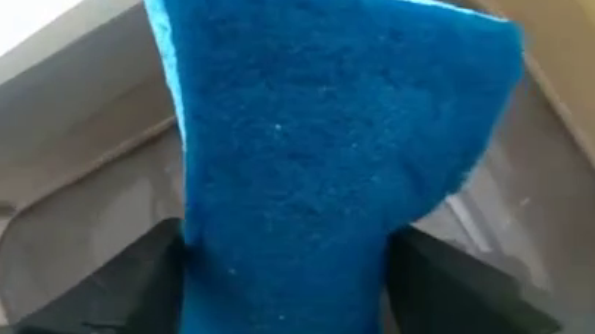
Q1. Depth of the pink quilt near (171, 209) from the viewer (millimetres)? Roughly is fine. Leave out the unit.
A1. Not visible.

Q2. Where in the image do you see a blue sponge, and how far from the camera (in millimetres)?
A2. (302, 156), 90 mm

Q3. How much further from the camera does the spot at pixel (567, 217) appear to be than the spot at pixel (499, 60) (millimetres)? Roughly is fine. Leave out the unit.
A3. 46

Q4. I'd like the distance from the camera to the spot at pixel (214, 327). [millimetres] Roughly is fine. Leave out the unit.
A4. 103

